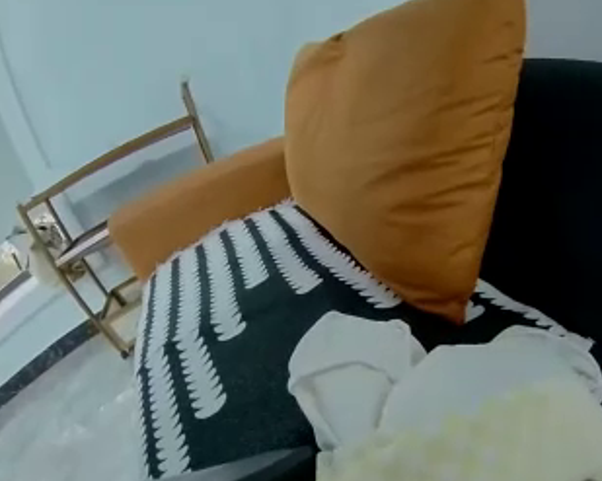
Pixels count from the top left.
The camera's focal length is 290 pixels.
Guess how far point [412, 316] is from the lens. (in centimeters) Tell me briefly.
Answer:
Roughly 33.0 cm.
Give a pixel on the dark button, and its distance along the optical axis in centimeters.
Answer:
No dark button in view, so I can't say.
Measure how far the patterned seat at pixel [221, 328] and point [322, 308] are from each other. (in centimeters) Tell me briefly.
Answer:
Just about 15.8 cm.
